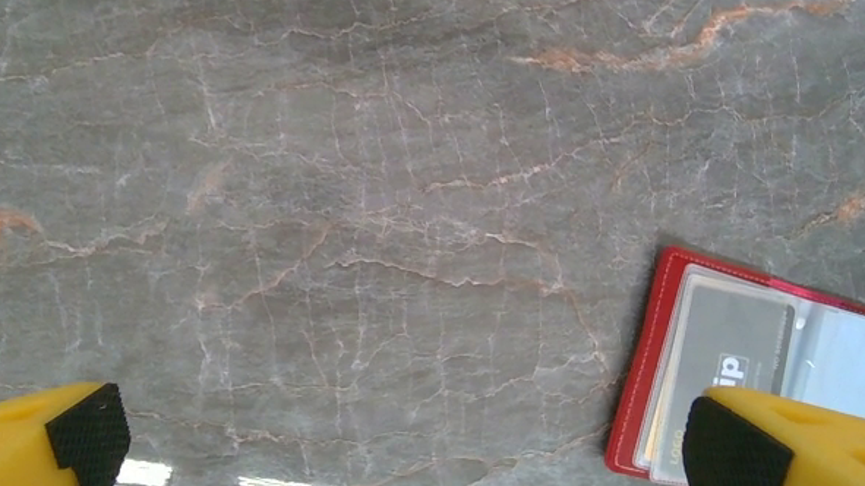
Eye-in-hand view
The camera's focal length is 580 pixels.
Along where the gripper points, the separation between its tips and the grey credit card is 143 millimeters.
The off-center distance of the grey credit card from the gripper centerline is 152 millimeters to the right.
